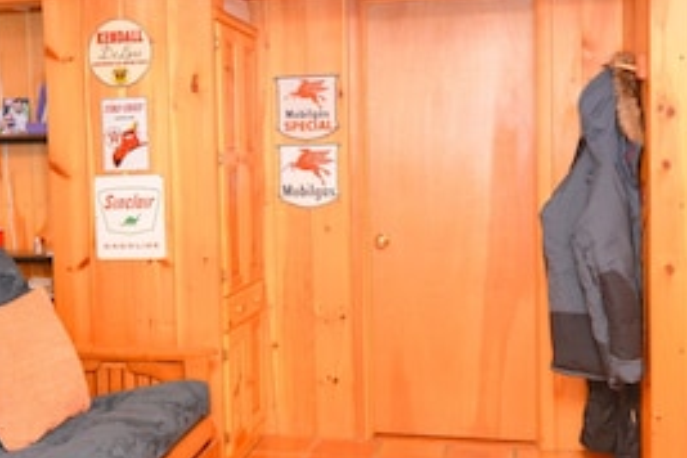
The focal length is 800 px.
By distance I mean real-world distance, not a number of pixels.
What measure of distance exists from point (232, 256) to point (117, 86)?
84 centimetres

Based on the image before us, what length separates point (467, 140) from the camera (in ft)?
11.6

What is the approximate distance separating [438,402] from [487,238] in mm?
776

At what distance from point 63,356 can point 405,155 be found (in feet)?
5.65

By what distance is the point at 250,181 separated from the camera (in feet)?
11.7

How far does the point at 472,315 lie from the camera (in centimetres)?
360

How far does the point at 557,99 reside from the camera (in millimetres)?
3397

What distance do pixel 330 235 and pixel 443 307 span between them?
0.60 m

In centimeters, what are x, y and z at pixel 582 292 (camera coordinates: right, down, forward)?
(92, 24, 318)

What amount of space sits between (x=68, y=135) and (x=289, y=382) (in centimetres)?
150

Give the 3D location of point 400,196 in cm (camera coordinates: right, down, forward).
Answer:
(25, -15, 363)

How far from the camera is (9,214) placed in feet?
11.9

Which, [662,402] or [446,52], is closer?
[662,402]

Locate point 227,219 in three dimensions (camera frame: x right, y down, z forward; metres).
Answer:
(-0.48, -0.04, 3.24)

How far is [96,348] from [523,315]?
1809 mm

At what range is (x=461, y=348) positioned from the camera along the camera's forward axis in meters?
3.63

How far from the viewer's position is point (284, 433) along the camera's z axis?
376 cm

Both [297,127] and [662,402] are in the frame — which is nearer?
[662,402]

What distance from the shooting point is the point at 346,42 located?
3.52 metres

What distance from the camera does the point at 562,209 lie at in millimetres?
3222

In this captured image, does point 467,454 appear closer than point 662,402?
No
